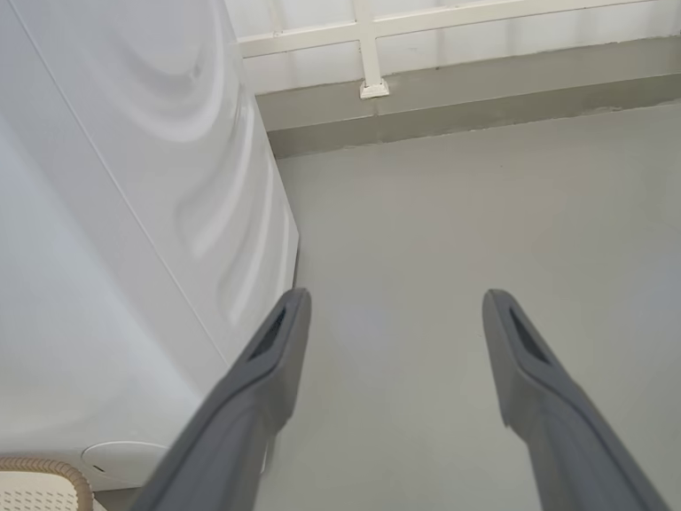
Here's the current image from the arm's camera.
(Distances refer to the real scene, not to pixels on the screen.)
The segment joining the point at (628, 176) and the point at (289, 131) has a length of 26.6 in.
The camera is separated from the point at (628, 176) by 28.2 in.
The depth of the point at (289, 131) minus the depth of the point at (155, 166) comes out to 24.5 in.
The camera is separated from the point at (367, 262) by 27.6 in.
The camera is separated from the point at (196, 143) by 15.8 in.
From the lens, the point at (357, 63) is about 39.4 in away.
